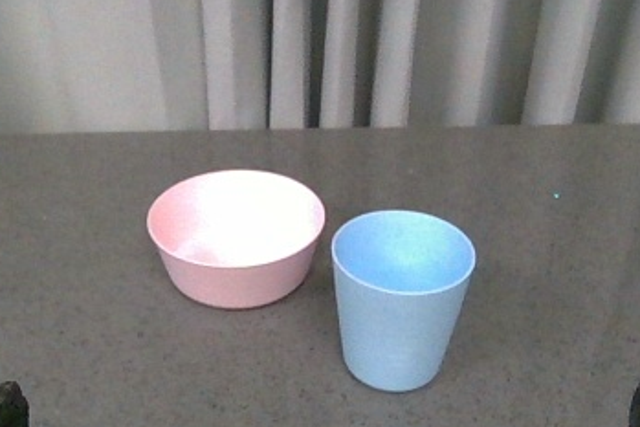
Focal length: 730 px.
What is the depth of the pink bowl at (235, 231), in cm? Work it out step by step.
True span: about 11.2 cm
Opposite edges: (153, 240), (316, 240)
Apparent span = 316 - 153 = 163 px
Depth = focal length * true span / apparent span = 730 * 11.2 / 163 = 50.2 cm
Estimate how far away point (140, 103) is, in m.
0.724
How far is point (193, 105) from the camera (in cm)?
72.4
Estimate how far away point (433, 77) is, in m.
0.719
